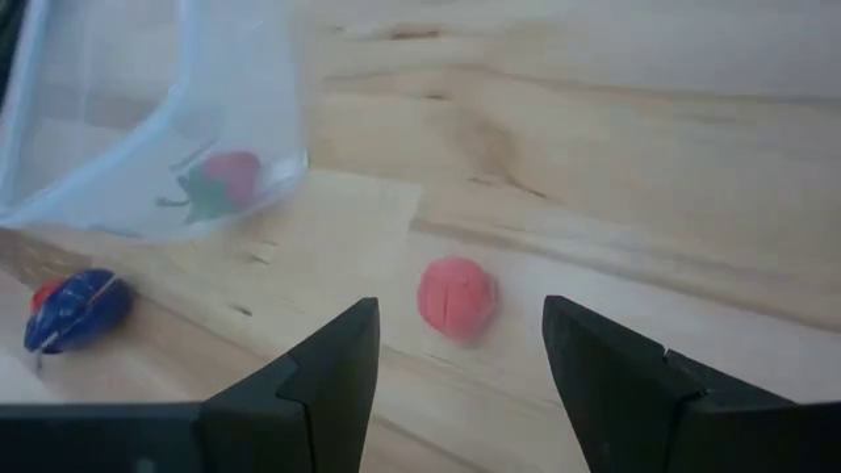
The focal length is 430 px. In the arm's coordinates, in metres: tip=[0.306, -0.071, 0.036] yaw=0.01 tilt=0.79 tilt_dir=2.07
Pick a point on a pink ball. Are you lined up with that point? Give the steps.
Pink ball: pixel (456, 289)
Where the gripper would land if it went straight down: (518, 333)
Gap right in the picture ≈ -0.018 m
Gap up in the picture ≈ 0.016 m
Picture right, in the arm's axes = (cos(yaw), sin(yaw)) = (cos(0.01), sin(0.01)) = (1.000, 0.010)
Picture up, in the arm's axes = (-sin(yaw), cos(yaw)) = (-0.010, 1.000)
Move = gap right · picture right + gap up · picture up = -0.018 · (1.000, 0.010) + 0.016 · (-0.010, 1.000) = (-0.018, 0.016) m
New position = tip + move = (0.306, -0.071) + (-0.018, 0.016) = (0.288, -0.055) m
Length of the move = √((-0.018)² + 0.016²) = 0.024 m
Lined up (within 0.02 m)? 0.024 ≥ 0.02, so no
